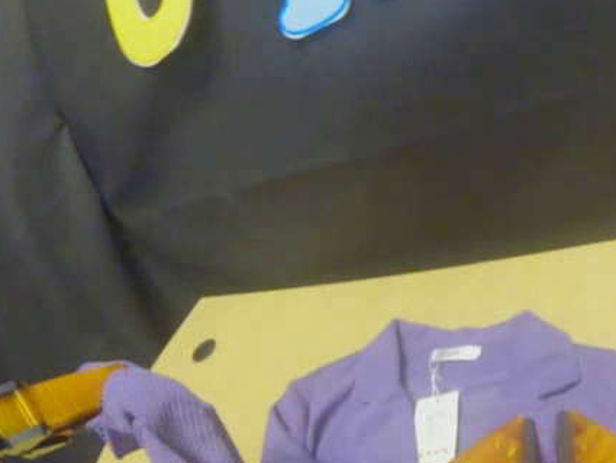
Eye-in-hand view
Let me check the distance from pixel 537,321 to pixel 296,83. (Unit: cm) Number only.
41
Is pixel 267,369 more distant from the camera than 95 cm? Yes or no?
No
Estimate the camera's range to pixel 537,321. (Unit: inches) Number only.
14
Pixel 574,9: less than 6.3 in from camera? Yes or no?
No
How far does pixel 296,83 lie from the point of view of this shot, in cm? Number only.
55
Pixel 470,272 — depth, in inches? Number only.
21
